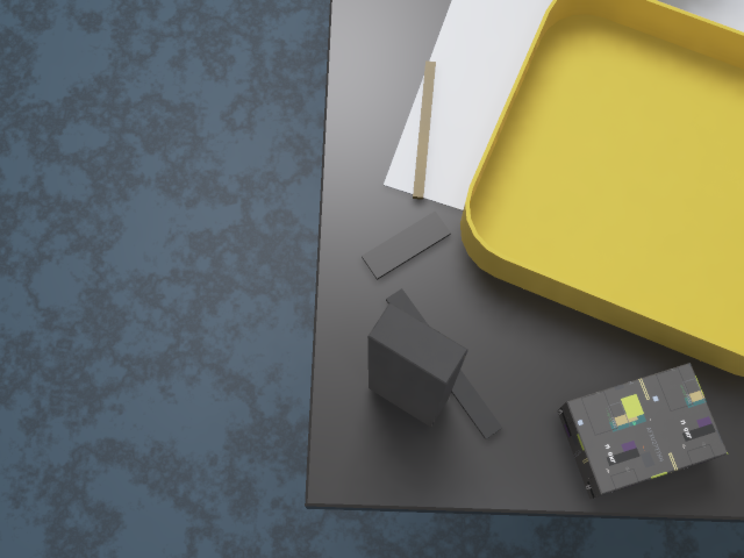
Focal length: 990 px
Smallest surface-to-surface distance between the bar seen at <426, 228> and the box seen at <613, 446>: 15.1 cm
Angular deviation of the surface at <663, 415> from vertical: 90 deg
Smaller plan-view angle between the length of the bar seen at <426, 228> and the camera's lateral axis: 33 deg
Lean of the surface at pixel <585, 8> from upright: 1 deg
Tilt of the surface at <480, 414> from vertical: 90 deg
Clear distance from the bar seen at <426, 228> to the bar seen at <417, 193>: 1.3 cm
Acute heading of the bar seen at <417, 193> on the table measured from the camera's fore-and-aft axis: 6 deg
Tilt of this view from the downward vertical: 17 deg
